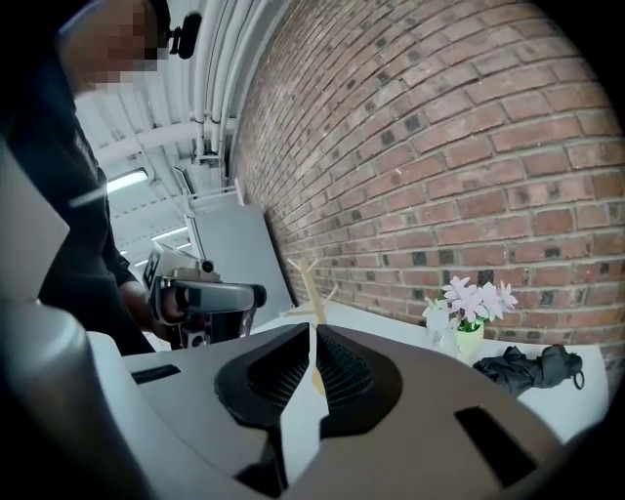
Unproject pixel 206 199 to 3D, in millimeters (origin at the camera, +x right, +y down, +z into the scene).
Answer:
(-1203, -602, 1392)

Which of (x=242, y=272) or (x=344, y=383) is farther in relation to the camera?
(x=242, y=272)

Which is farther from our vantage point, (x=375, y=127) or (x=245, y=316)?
(x=375, y=127)

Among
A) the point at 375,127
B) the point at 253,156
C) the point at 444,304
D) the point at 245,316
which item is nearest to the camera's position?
the point at 245,316

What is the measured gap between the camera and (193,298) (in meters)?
0.124

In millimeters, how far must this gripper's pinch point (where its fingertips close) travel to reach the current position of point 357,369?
55

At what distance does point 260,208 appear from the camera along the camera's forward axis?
1120 mm

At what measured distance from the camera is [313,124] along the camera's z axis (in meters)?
0.504

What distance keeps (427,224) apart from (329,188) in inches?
15.20

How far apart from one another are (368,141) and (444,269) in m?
0.434

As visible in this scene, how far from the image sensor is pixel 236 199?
1.633m

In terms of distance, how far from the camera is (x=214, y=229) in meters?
0.908

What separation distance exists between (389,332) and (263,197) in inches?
49.91

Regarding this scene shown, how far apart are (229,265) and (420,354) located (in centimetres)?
110.7

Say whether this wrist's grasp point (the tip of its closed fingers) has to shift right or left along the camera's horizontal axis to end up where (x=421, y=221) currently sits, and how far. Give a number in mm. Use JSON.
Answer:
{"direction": "right", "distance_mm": 297}

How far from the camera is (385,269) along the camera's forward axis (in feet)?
1.585

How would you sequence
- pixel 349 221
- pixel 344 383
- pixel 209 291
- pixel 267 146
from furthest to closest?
1. pixel 267 146
2. pixel 349 221
3. pixel 209 291
4. pixel 344 383

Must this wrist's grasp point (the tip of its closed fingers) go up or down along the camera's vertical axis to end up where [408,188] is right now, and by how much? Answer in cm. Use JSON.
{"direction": "up", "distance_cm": 22.7}

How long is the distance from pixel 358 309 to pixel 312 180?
0.637m

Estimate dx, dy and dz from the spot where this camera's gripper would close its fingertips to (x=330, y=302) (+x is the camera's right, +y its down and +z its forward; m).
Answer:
(0.104, 0.229, 0.711)

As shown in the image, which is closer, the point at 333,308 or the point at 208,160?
the point at 333,308

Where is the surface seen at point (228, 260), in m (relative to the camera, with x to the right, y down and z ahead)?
(-0.601, 0.050, 0.950)

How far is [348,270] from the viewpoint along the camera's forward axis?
0.640 metres

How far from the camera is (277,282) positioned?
1156mm

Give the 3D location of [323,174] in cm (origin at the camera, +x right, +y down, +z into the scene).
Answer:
(4.2, -32.9, 56.9)

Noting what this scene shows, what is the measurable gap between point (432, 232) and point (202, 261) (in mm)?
503

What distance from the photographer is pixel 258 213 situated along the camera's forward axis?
43.50 inches
